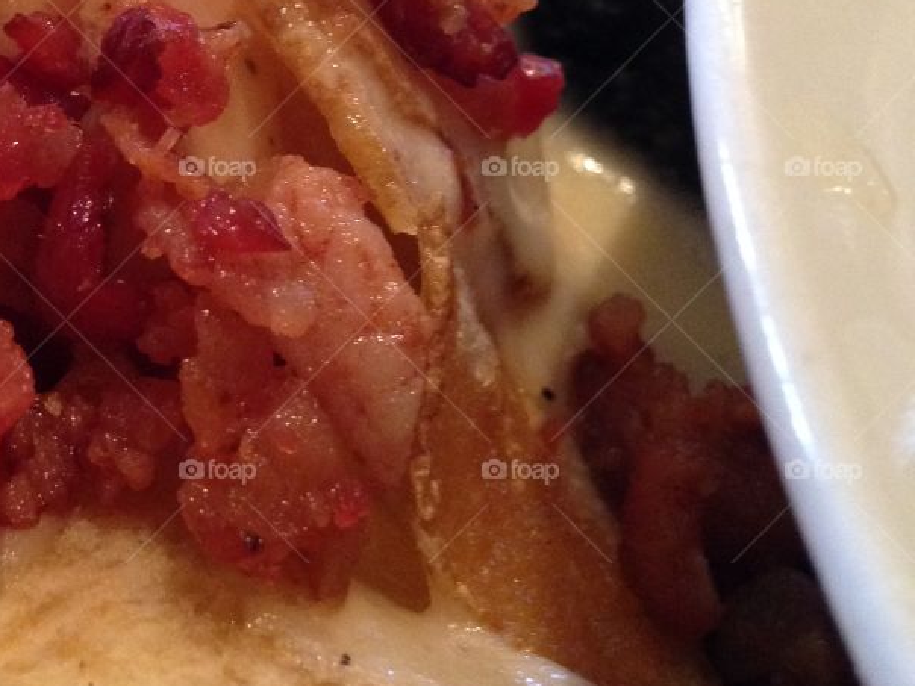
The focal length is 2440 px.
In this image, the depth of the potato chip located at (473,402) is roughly 130mm.
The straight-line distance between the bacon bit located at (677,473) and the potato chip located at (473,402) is 12mm.
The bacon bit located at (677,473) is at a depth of 131mm.
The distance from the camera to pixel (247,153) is 132mm.
